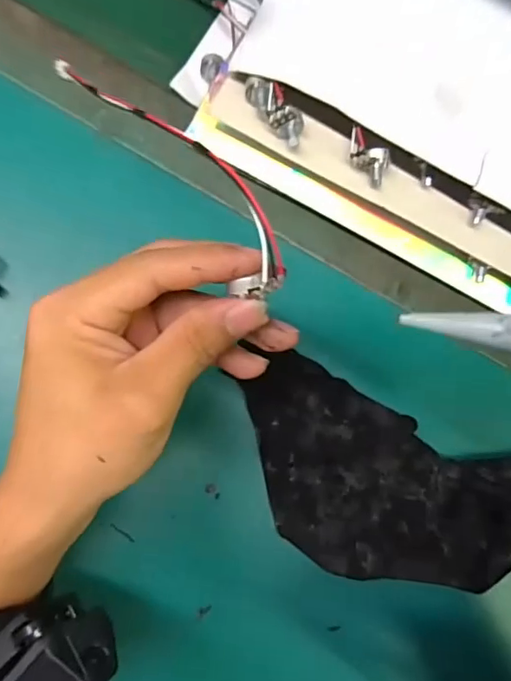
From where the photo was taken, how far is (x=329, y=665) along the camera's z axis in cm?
31.2

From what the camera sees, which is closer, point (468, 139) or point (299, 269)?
point (468, 139)

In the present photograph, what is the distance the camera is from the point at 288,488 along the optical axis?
1.014ft

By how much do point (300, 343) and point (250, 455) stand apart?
77 millimetres

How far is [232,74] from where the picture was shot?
0.300 m

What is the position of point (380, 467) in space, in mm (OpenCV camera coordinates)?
(78, 79, 319)

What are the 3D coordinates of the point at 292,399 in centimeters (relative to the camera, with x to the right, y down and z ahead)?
(2.2, 3.5, 30.2)

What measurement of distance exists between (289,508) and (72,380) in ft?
0.575

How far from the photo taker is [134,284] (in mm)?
181

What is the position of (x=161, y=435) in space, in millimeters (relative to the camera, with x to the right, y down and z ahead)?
(-34, 35, 188)

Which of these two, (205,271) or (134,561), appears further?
(134,561)

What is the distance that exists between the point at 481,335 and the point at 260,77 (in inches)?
8.73

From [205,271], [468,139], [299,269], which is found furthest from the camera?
[299,269]

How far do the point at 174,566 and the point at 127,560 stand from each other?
2.8 cm

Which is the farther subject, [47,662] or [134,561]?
[134,561]

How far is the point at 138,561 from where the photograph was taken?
299mm

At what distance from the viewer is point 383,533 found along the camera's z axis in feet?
0.996

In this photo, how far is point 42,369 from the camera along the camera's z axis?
180mm

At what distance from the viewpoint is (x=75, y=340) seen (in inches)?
7.05

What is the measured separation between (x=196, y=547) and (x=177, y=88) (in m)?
0.293

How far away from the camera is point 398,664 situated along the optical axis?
31.6 centimetres

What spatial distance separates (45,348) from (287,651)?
243 mm

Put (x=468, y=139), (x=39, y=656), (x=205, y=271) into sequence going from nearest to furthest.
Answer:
1. (x=205, y=271)
2. (x=39, y=656)
3. (x=468, y=139)
